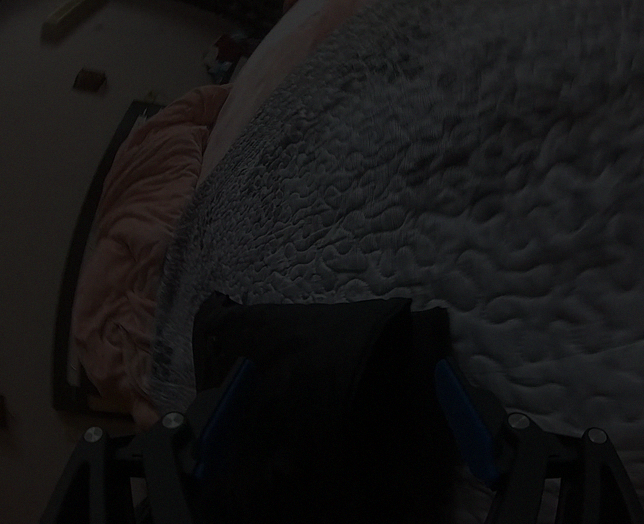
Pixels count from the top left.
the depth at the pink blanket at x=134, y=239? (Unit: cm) Roughly 87.7 centimeters
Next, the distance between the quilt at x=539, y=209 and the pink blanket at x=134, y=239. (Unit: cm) Roughly 106.6 centimeters
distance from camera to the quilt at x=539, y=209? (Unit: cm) Roughly 13.2 centimeters
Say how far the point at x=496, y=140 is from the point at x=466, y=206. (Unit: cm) Roughly 5.2 centimeters
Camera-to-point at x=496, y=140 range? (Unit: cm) Roughly 16.1 centimeters
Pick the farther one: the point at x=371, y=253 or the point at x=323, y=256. The point at x=323, y=256
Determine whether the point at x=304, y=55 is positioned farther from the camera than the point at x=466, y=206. Yes
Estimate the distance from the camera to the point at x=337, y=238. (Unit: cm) Roughly 26.9 centimeters
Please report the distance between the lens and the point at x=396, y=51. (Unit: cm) Roughly 27.2 centimeters
